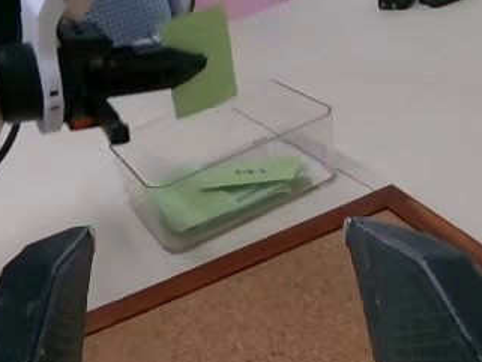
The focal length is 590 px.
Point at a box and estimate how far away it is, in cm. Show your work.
Position in the image: (203, 173)
Opposite edges: (129, 201), (331, 125)
Size in the image = √((331 - 129)² + (201 - 125)²) = 216 px
Physical size ≈ 15.9 cm
Depth = focal length · physical size / size in the image = 590 · 15.9 / 216 = 43.4 cm
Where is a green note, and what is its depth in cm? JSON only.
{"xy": [195, 30], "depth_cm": 38.5}
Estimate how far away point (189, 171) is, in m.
0.486
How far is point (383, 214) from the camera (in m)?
0.370
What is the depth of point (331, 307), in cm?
31.4
